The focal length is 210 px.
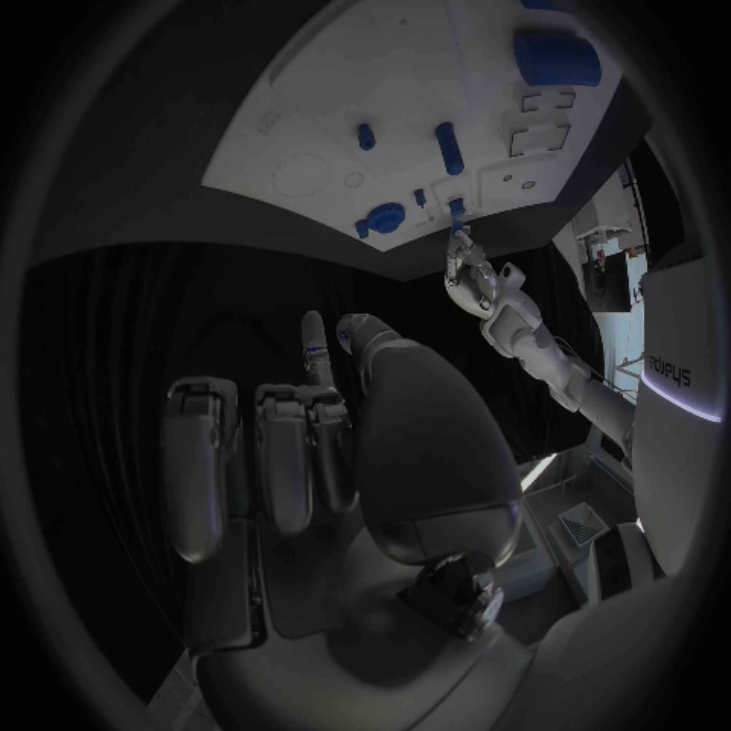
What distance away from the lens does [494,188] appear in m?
0.219

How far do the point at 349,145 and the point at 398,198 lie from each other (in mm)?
140

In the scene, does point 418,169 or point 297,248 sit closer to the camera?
point 418,169

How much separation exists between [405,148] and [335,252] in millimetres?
281

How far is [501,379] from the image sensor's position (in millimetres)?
967

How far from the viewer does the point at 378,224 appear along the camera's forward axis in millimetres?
288

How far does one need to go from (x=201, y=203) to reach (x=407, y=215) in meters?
0.300

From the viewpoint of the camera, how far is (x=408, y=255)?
52.0 centimetres

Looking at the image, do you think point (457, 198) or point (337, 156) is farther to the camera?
point (457, 198)

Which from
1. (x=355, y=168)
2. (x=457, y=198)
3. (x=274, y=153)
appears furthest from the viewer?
(x=457, y=198)

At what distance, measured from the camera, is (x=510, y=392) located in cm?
97.4

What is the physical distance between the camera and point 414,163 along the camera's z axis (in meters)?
0.170

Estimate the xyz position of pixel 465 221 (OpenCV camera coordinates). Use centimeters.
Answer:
(20.9, -22.8, 33.8)

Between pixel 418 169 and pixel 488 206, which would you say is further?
pixel 488 206

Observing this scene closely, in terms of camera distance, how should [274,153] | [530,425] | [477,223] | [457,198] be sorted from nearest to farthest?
1. [274,153]
2. [457,198]
3. [477,223]
4. [530,425]

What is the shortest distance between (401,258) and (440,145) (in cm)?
42.2

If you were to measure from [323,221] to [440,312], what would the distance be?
2.621 feet

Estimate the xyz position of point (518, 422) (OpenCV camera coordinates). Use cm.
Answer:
(96.2, 28.0, 100.5)

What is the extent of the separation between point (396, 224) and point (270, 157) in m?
0.206

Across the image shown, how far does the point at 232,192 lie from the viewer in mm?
167

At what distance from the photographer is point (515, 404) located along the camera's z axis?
98.5 centimetres

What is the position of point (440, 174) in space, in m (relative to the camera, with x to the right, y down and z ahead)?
(0.103, -0.193, 0.205)

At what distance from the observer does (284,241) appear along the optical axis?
30.9cm
